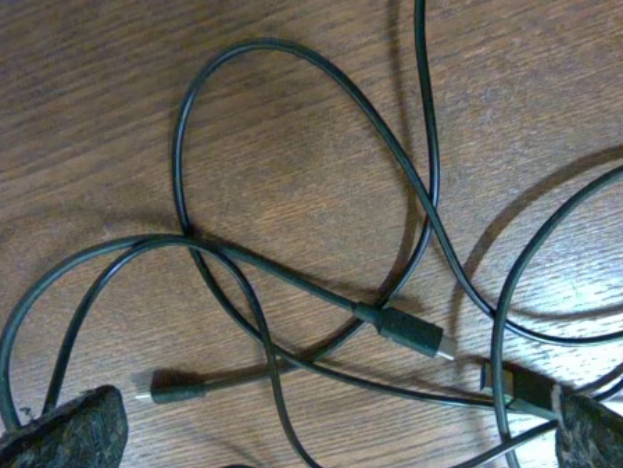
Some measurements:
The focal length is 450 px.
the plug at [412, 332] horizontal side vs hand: right
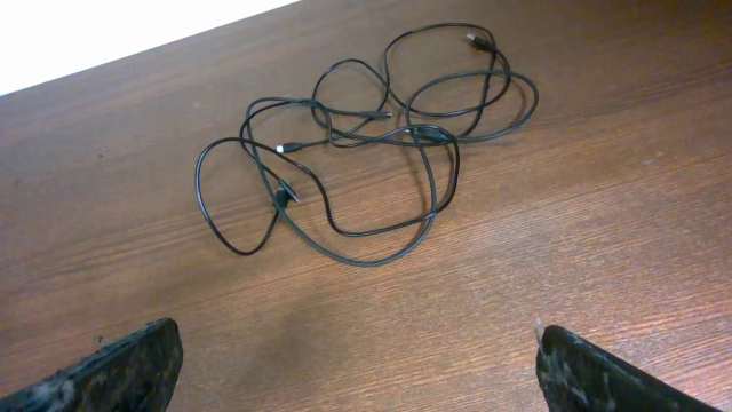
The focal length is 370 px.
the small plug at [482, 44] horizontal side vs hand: right
